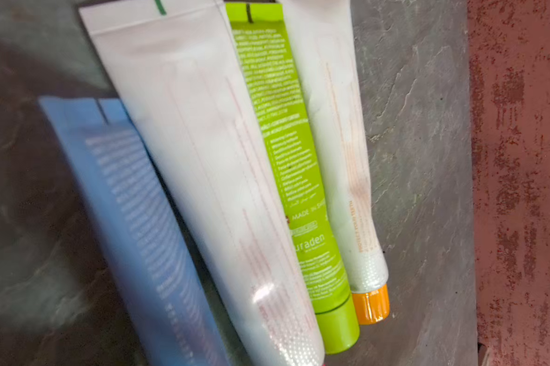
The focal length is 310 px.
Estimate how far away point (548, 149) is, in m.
0.401
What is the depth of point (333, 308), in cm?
14.5
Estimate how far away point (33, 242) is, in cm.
8.7
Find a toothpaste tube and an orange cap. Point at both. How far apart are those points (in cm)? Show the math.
Toothpaste tube: pixel (257, 20), depth ≈ 13.2 cm
Orange cap: pixel (372, 303), depth ≈ 17.1 cm
Offset across the image ≈ 13.8 cm
Depth offset = 17.1 − 13.2 = 3.9 cm
Distance = √(offset across the image² + depth offset²) = √(13.8² + 3.9²) = 14.3 cm
